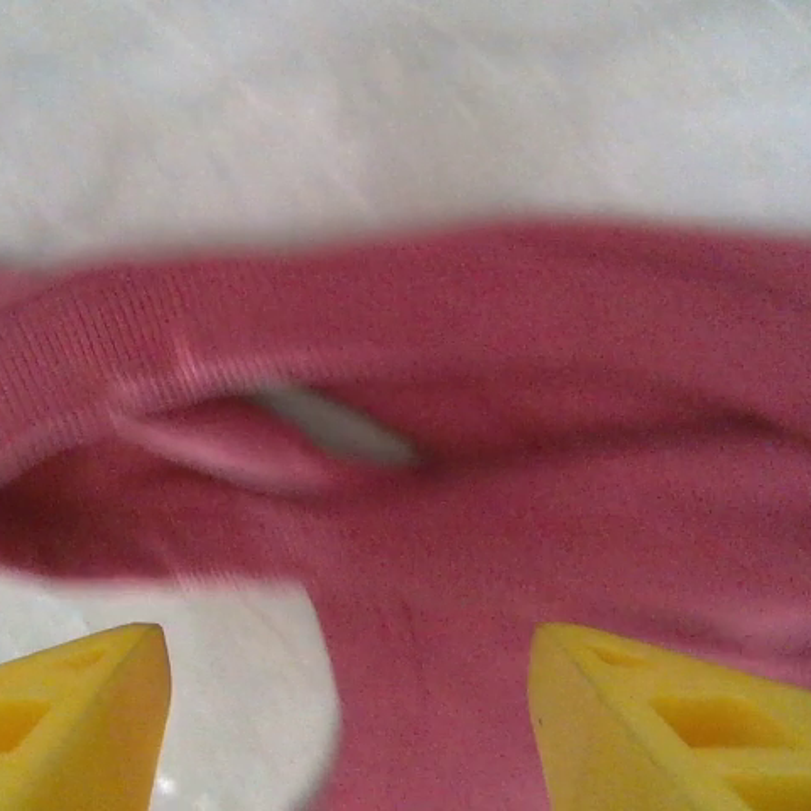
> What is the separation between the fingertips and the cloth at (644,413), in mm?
70 mm
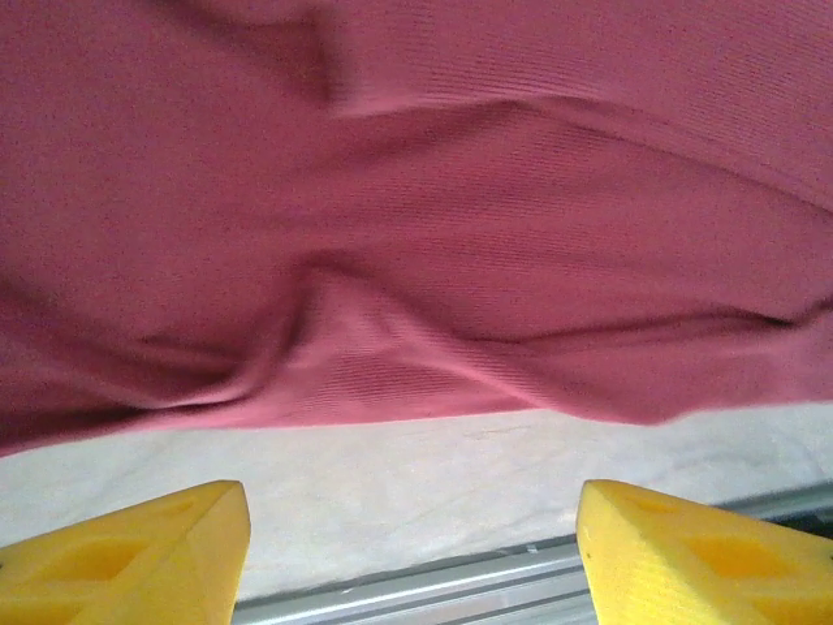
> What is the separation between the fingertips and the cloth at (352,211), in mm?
114 mm
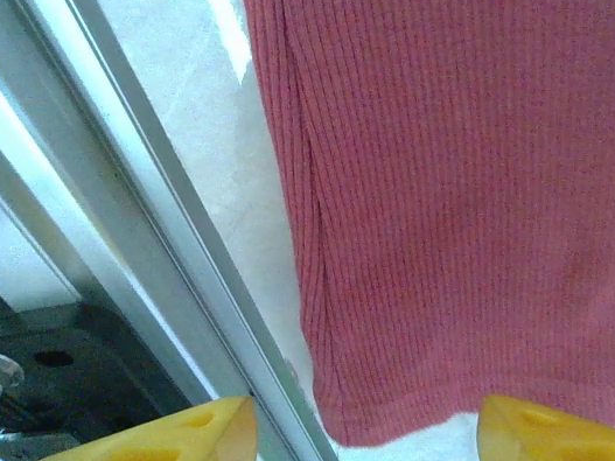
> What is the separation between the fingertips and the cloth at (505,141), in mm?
61 mm
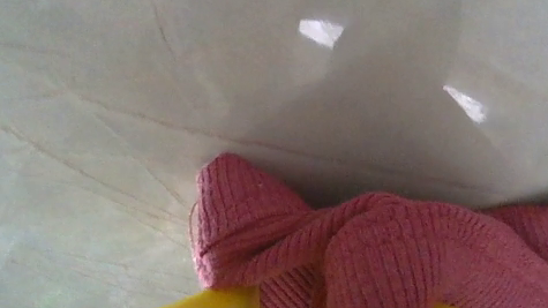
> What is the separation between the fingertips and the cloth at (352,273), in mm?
28 mm
